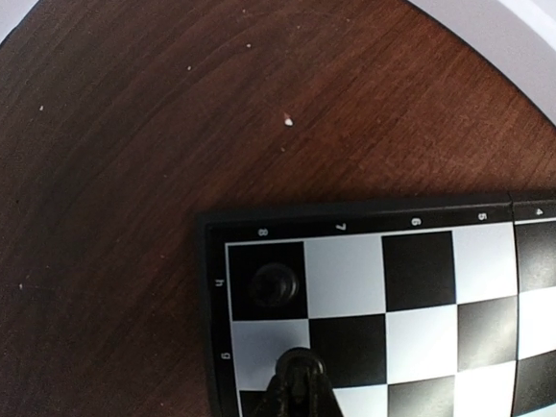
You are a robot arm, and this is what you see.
How far back from the lens is the board seen at (431, 270)? -> 12.1 cm.
Report the depth value at the point at (514, 144). -> 13.8 cm.
What's the distance between the board seen at (431, 270) and the point at (82, 5)? -> 30.3 cm.
camera to the point at (123, 312) distance pls -> 15.3 cm.
Range to the point at (125, 306)? -> 15.3 cm.
Does the gap between the lens and the point at (437, 118) exceed 20 cm? -> No.
Camera-wise, the point at (82, 5) or the point at (214, 331), which is closer? -> The point at (214, 331).
Need depth of the point at (192, 173) from the camera. -> 15.8 cm.
